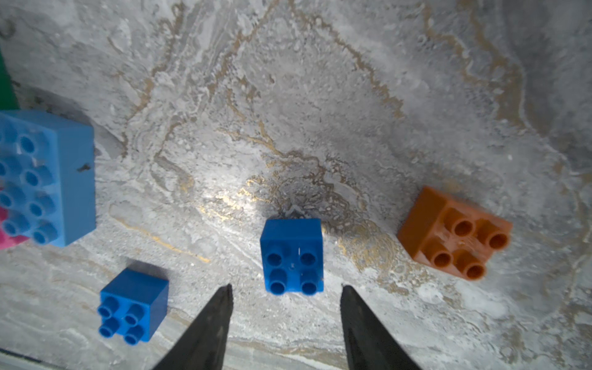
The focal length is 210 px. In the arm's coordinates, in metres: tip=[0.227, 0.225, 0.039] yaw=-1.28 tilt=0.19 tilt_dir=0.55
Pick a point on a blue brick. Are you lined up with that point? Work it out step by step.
Blue brick: pixel (291, 256)
Going straight down, the gripper lands at: (289, 285)
Error right in the picture: about 0.000 m
Error up in the picture: about 0.015 m
Picture right, in the arm's axes = (cos(yaw), sin(yaw)) = (cos(-1.28), sin(-1.28)) = (0.287, -0.958)
Picture up, in the arm's axes = (-sin(yaw), cos(yaw)) = (0.958, 0.287)
Move = error right * picture right + error up * picture up = 0.000 * (0.287, -0.958) + 0.015 * (0.958, 0.287) = (0.014, 0.004) m
Goal = tip + move = (0.227, 0.225) + (0.014, 0.004) = (0.241, 0.229) m
Distance to move = sqrt(0.014^2 + 0.004^2) = 0.015 m
Lined up (within 0.02 m)? 0.015 < 0.02, so yes
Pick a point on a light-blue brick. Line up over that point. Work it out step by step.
Light-blue brick: pixel (45, 177)
Going straight down, the gripper lands at: (289, 285)
Error right in the picture: about -0.124 m
Error up in the picture: about 0.047 m
Picture right, in the arm's axes = (cos(yaw), sin(yaw)) = (cos(-1.28), sin(-1.28)) = (0.287, -0.958)
Picture up, in the arm's axes = (-sin(yaw), cos(yaw)) = (0.958, 0.287)
Move = error right * picture right + error up * picture up = -0.124 * (0.287, -0.958) + 0.047 * (0.958, 0.287) = (0.009, 0.132) m
Goal = tip + move = (0.227, 0.225) + (0.009, 0.132) = (0.236, 0.357) m
Distance to move = sqrt(0.009^2 + 0.132^2) = 0.132 m
Already lined up (within 0.02 m)? 0.132 >= 0.02, so no
